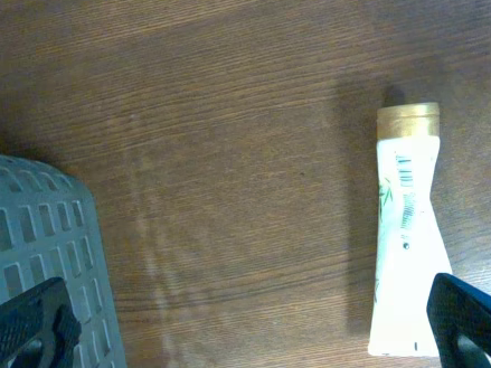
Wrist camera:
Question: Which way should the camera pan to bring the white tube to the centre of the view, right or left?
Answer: Right

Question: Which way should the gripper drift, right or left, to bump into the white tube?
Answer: Right

